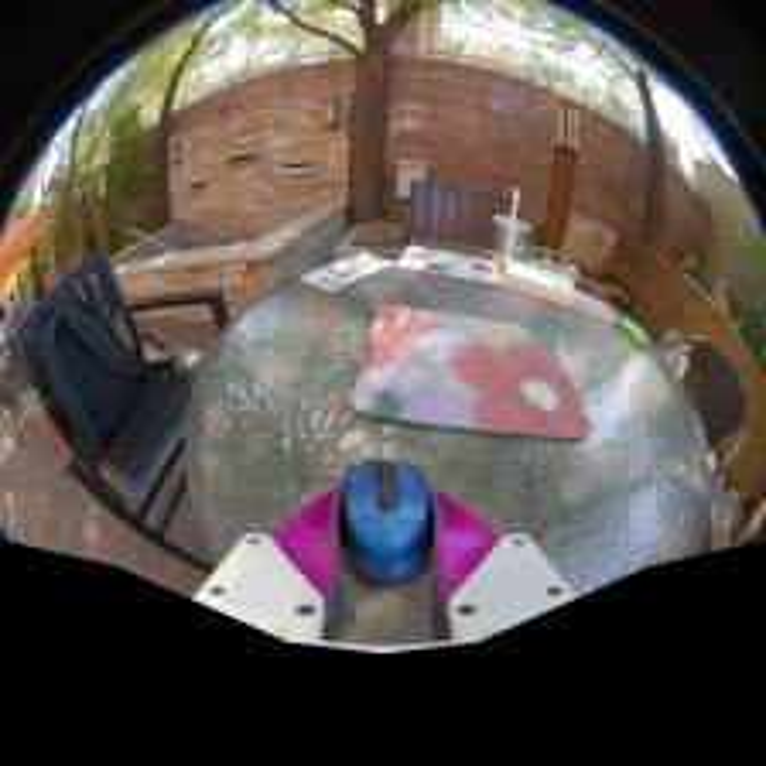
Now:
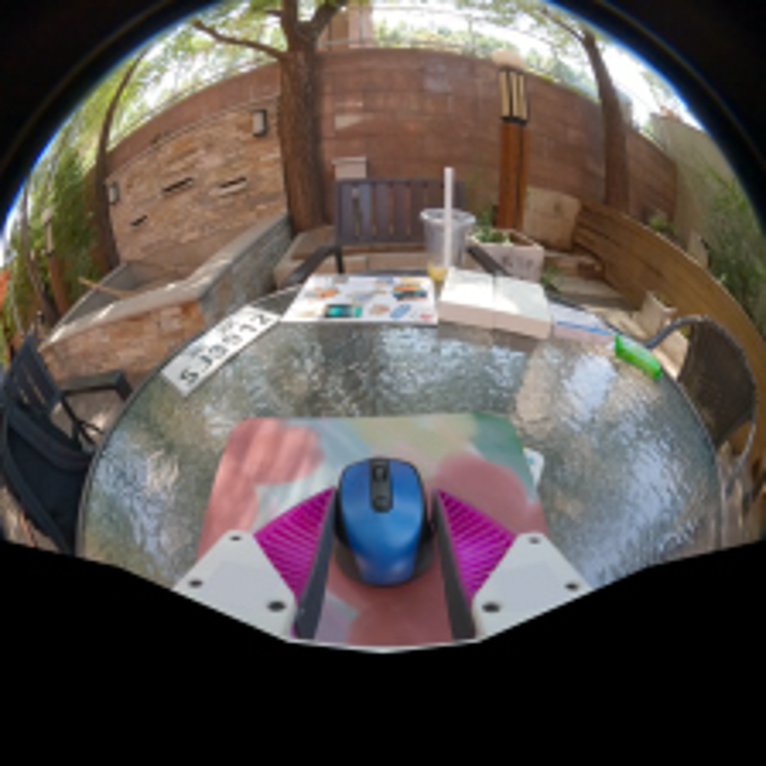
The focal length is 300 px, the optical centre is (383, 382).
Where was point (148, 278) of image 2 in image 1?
[200, 241]
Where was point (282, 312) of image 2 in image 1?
[395, 260]
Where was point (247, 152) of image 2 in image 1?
[316, 139]
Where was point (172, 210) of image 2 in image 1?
[234, 180]
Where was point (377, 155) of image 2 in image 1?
[438, 163]
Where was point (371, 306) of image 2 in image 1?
[457, 269]
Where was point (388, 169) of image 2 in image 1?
[446, 178]
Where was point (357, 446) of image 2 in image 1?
[463, 326]
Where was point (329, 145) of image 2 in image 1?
[394, 146]
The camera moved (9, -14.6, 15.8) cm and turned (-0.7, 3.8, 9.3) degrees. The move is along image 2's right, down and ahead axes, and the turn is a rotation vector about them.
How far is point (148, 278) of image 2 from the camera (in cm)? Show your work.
In image 1: (200, 241)
Lens distortion: too large to triangulate
Depth ≈ 274.4 cm
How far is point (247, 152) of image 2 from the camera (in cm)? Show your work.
In image 1: (316, 139)
Lens distortion: too large to triangulate
Depth ≈ 200.7 cm
